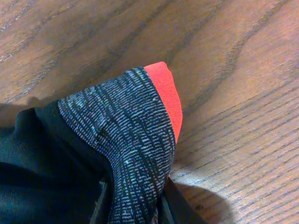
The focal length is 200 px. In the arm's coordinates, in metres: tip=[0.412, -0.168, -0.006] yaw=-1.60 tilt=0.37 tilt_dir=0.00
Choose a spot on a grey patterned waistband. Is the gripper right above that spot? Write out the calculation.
Grey patterned waistband: at (129, 124)
Going straight down, the gripper lands at: (132, 185)
Offset right in the picture ≈ -0.001 m
Offset up in the picture ≈ 0.030 m
Picture right, in the arm's axes = (cos(yaw), sin(yaw)) = (cos(-1.60), sin(-1.60)) = (-0.029, -1.000)
Picture up, in the arm's axes = (-sin(yaw), cos(yaw)) = (1.000, -0.029)
Move = offset right × picture right + offset up × picture up = -0.001 × (-0.029, -1.000) + 0.030 × (1.000, -0.029) = (0.030, 0.000) m
New position = tip + move = (0.412, -0.168) + (0.030, 0.000) = (0.442, -0.168) m
Length of the move = √(0.030² + 0.000²) = 0.030 m
Lined up (within 0.02 m)? 0.030 ≥ 0.02, so no
